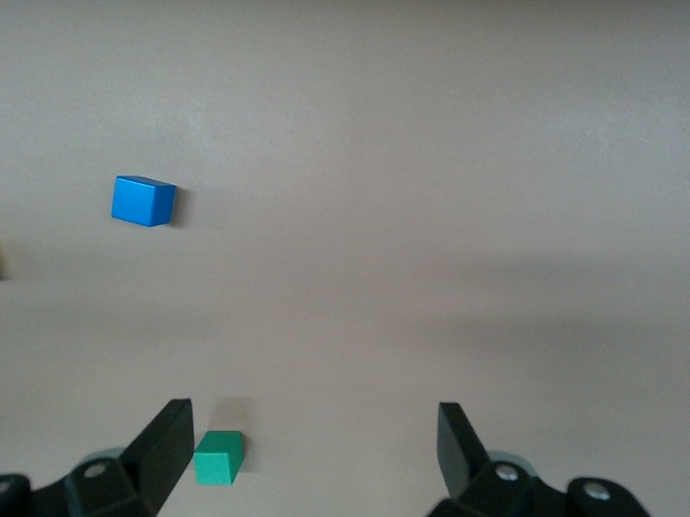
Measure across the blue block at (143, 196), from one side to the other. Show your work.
Actual size ≈ 5.4 cm
Edge pixels: (138, 223), (147, 178)
Size in pixels = √((147 − 138)² + (223 − 178)²) = 46 px
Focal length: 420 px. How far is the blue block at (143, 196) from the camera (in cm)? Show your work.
Distance from the camera = focal length × actual size / size in pixels = 420 × 5.4 / 46 = 49.3 cm
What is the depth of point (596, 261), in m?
0.51
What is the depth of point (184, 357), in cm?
57.1
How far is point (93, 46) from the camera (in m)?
0.50
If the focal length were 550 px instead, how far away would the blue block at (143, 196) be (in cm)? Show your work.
Distance from the camera = focal length × actual size / size in pixels = 550 × 5.4 / 46 = 64.6 cm
